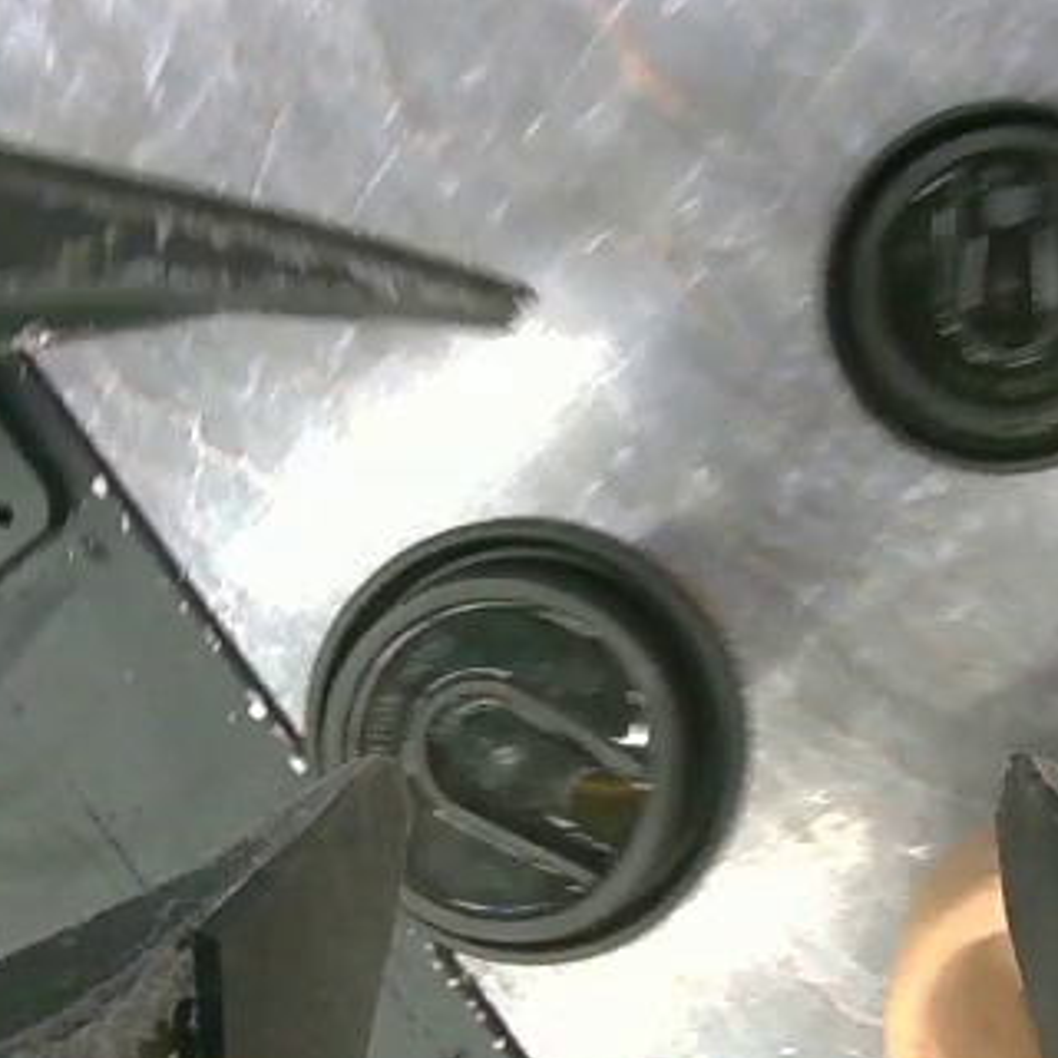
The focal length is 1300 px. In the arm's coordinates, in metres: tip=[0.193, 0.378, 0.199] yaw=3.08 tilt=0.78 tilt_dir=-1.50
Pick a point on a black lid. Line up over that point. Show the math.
Black lid: at (1006, 266)
Where the gripper would land: (806, 618)
Offset right in the image ≈ 0.049 m
Offset up in the image ≈ 0.086 m
Image right, in the arm's axes = (cos(yaw), sin(yaw)) = (cos(3.08), sin(3.08)) = (-0.998, 0.062)
Image up, in the arm's axes = (-sin(yaw), cos(yaw)) = (-0.062, -0.998)
Move = offset right × image right + offset up × image up = 0.049 × (-0.998, 0.062) + 0.086 × (-0.062, -0.998) = (-0.054, -0.083) m
Target = tip + move = (0.193, 0.378) + (-0.054, -0.083) = (0.139, 0.295) m
Length of the move = √((-0.054)² + (-0.083)²) = 0.099 m
Lined up before the move (within 0.02 m)? 0.099 ≥ 0.02, so no
